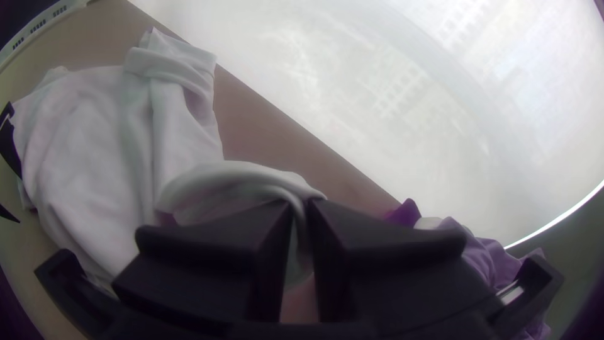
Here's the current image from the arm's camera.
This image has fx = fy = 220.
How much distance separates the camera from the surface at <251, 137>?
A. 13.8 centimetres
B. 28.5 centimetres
B
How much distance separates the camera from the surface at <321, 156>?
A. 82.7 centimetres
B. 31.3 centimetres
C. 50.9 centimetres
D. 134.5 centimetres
B
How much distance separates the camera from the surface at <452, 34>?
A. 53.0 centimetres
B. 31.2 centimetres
B
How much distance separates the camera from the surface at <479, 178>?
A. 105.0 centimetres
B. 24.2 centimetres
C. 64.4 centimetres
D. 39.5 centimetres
D
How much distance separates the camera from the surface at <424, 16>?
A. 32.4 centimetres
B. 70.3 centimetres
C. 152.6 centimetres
A
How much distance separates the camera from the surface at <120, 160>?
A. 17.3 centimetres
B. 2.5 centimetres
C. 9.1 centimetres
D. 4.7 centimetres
A
